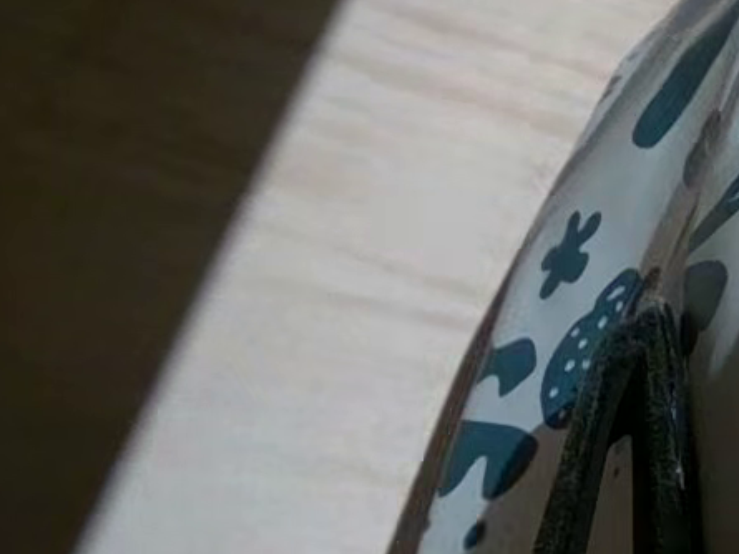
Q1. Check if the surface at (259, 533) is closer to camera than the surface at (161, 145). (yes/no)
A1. Yes.

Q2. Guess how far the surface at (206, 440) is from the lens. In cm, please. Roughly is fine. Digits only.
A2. 23

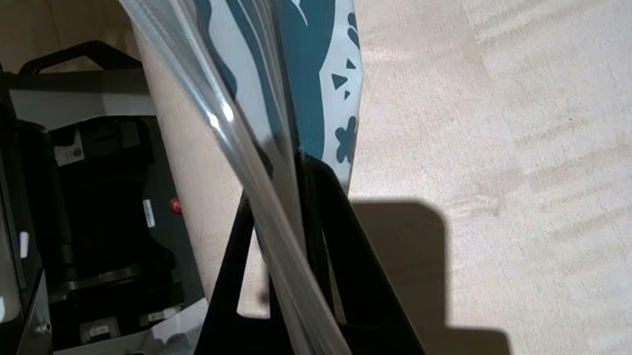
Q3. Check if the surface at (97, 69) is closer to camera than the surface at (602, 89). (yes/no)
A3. No.

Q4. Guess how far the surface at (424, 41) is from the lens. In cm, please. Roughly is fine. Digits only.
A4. 20

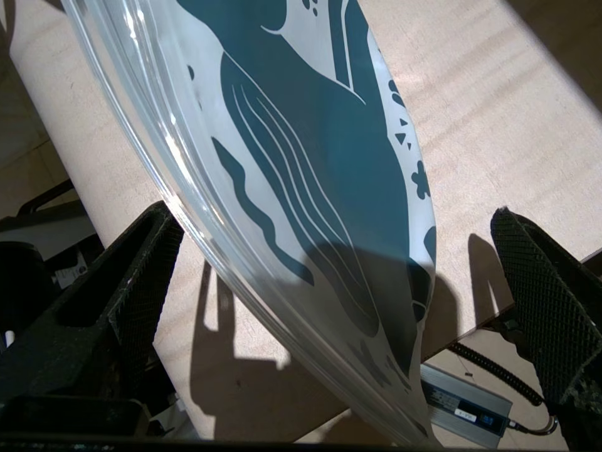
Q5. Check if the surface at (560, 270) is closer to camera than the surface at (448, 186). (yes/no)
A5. Yes.

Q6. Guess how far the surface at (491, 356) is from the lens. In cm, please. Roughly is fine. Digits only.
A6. 87

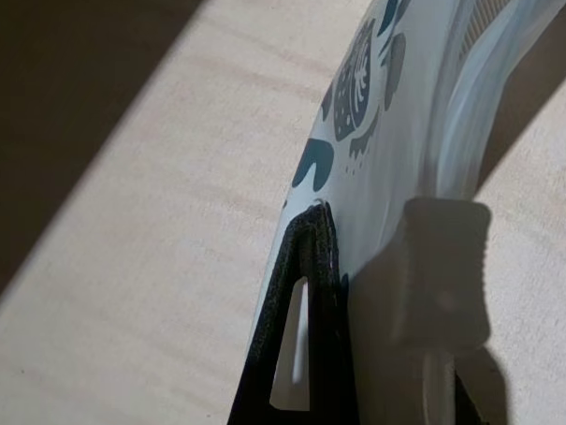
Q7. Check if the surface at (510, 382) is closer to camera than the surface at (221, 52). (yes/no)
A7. Yes.

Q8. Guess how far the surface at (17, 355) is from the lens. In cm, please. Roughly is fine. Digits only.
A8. 18

